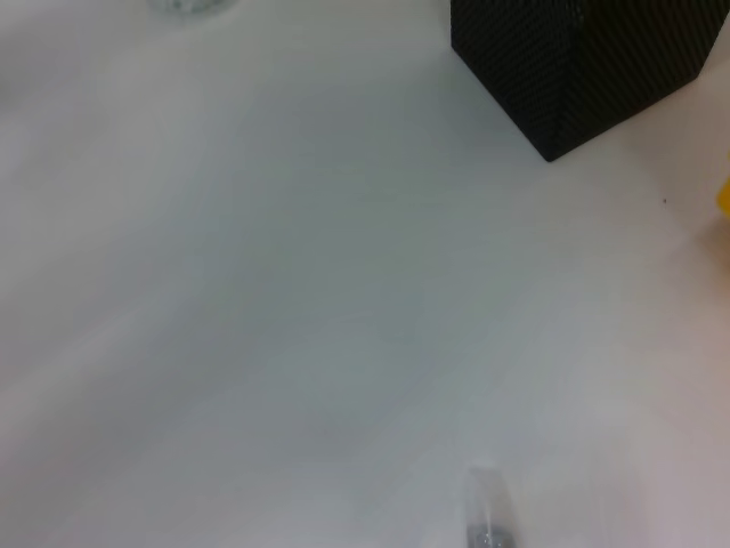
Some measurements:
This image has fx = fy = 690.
1. What distance separates the spot at (573, 45) from the pen holder seen at (583, 67)? Tell me briefly.
It's about 1.5 cm.
2. what depth is the pen holder seen at (583, 67) at
Tell me briefly.
It's about 22.0 cm away.
3. distance from camera to the spot at (520, 156)? Tell me briefly.
It's about 27.0 cm away.
4. Checking: how far is the spot at (339, 144) from my camera right now? Tell me briefly.
28.3 cm or so.
5. The spot at (573, 45) is how far from the camera? Tell me briefly.
Around 20.7 cm.
6. Please give distance of the spot at (171, 72) from the spot at (284, 375). Tell me briefly.
It comes to 15.1 cm.
7. When you look at this photo, can you tell me which of the two, the spot at (95, 428) or the spot at (280, 115), is positioned farther away from the camera that took it? Tell me briefly.
The spot at (280, 115) is further away.
8. Work out how far the spot at (171, 72) is from the camera's viewpoint. Tell me briefly.
30.9 cm from the camera.
